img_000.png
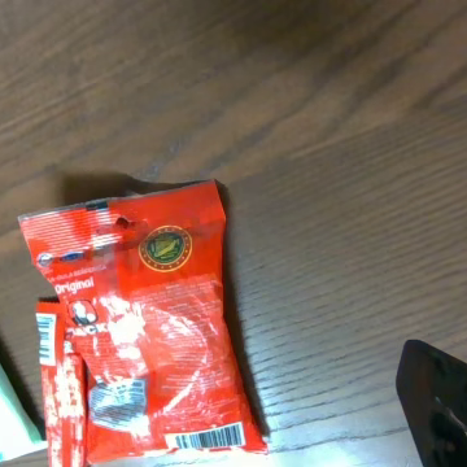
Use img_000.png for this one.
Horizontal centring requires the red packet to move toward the right.
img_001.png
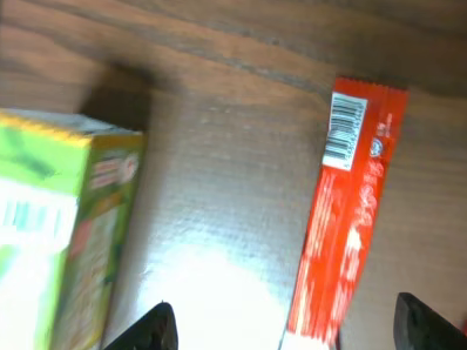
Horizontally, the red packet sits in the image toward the right.
